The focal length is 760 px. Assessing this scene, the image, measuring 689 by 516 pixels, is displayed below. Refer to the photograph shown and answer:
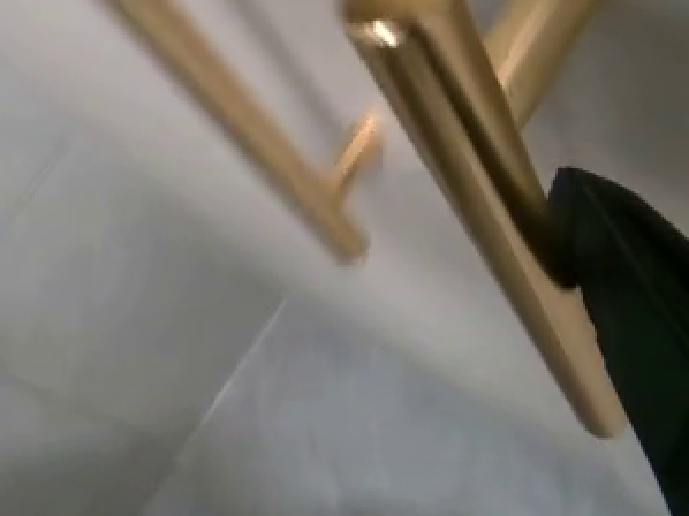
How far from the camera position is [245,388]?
88.7 centimetres

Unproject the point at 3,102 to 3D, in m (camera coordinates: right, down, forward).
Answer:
(-0.252, -0.116, 0.524)

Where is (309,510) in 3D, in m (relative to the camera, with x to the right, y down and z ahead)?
(-0.039, 0.261, 0.806)

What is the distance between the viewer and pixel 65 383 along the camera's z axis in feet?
2.327

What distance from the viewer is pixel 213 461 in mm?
868

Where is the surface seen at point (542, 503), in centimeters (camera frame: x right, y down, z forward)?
(17.2, 21.8, 72.8)

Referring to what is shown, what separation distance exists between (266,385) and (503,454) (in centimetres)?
26.9

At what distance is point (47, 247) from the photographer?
2.027ft

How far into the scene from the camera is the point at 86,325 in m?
0.693

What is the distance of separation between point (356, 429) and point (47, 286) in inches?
14.19

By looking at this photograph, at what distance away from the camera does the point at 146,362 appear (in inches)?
30.47

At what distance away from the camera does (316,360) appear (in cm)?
86.7

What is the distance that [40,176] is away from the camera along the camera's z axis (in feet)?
1.899

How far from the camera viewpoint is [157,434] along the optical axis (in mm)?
834

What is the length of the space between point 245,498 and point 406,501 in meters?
0.181

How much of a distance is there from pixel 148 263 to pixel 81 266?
0.074m

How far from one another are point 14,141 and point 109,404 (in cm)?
32.4
